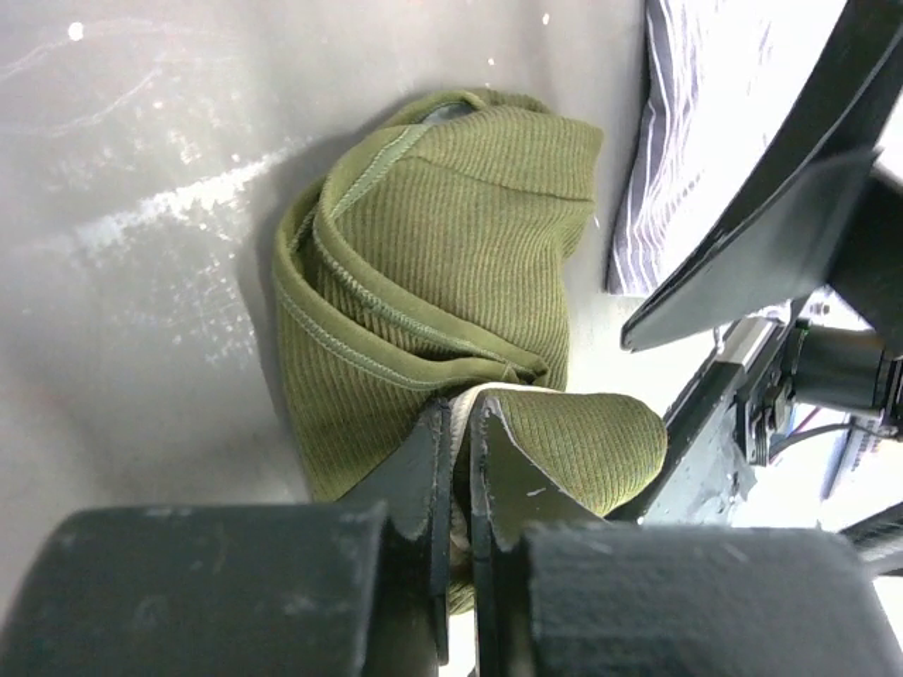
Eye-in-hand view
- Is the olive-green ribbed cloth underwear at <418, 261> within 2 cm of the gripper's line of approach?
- no
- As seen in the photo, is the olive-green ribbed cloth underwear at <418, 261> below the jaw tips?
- No.
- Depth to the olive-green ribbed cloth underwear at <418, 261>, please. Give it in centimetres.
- Its depth is about 13.3 cm.
